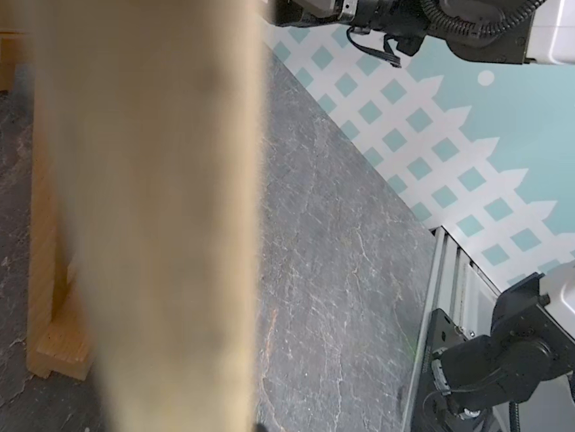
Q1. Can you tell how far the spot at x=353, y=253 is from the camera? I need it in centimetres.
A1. 53.8 cm from the camera.

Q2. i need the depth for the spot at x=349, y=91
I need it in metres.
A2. Roughly 0.720 m from the viewpoint.

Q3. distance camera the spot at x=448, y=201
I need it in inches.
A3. Maybe 29.8 in.

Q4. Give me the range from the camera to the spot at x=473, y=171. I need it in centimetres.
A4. I'd estimate 72.2 cm.

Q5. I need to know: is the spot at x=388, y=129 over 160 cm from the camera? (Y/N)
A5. N.

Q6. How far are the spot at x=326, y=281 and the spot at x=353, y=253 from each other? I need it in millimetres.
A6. Close to 74 mm.

